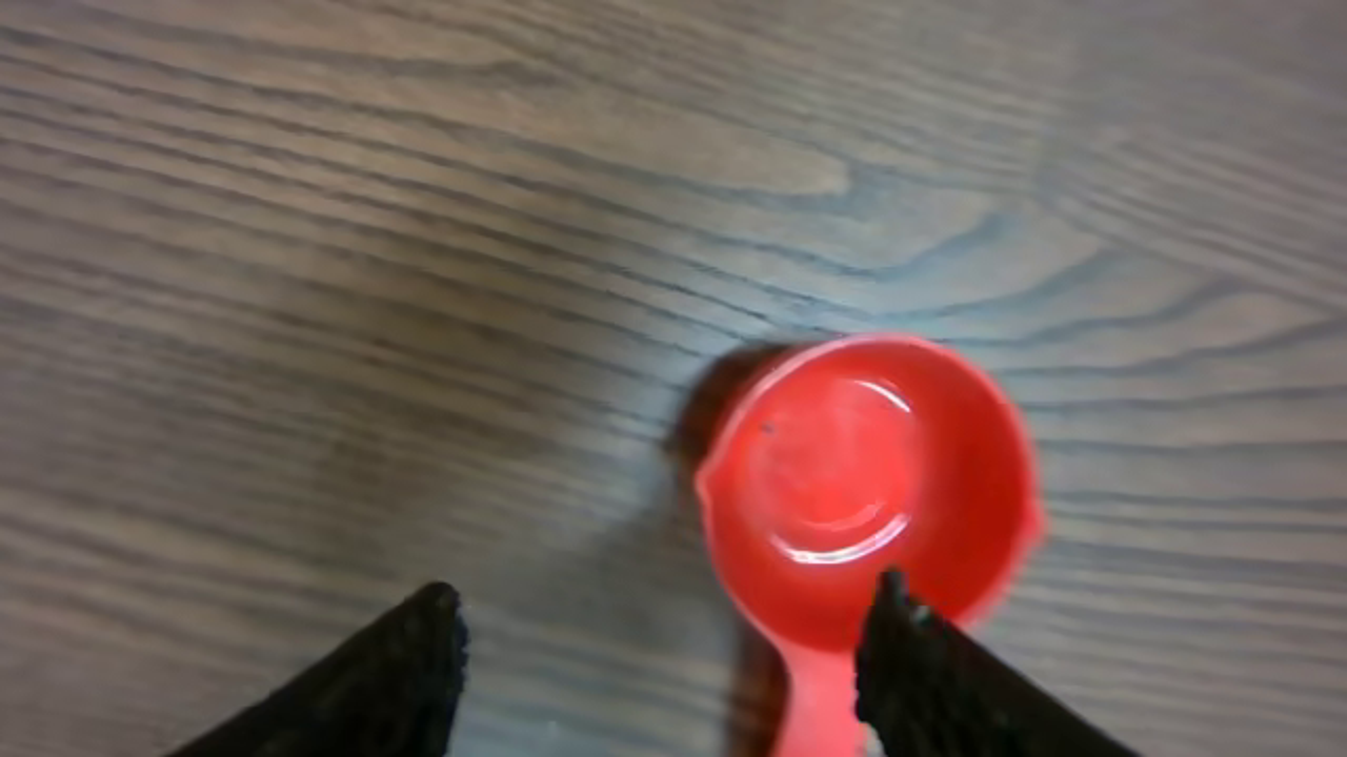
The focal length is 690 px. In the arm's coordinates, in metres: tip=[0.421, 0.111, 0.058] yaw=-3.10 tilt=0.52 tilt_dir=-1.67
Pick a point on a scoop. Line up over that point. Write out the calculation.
Scoop: at (863, 474)
Spot straight below the gripper: (649, 541)
Gap right in the picture ≈ 0.047 m
Gap up in the picture ≈ 0.016 m
Picture right, in the arm's axes = (cos(yaw), sin(yaw)) = (cos(-3.10), sin(-3.10)) = (-0.999, -0.042)
Picture up, in the arm's axes = (-sin(yaw), cos(yaw)) = (0.042, -0.999)
Move = gap right * picture right + gap up * picture up = 0.047 * (-0.999, -0.042) + 0.016 * (0.042, -0.999) = (-0.046, -0.018) m
Target = tip + move = (0.421, 0.111) + (-0.046, -0.018) = (0.375, 0.093) m
Length of the move = sqrt((-0.046)^2 + (-0.018)^2) = 0.049 m
Lined up to begin with (within 0.02 m)? 0.049 >= 0.02, so no
